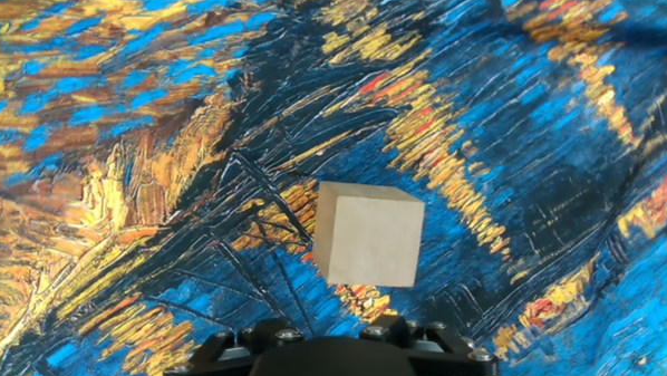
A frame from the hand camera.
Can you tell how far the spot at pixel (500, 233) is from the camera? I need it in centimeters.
That's 41.3 centimeters.
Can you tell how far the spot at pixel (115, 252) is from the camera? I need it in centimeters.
That's 34.9 centimeters.
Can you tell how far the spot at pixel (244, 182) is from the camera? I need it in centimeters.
That's 36.0 centimeters.
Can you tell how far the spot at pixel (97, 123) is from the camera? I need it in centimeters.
That's 33.3 centimeters.
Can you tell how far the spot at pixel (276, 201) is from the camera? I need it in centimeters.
That's 36.7 centimeters.
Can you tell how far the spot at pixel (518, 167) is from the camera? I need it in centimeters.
That's 40.6 centimeters.
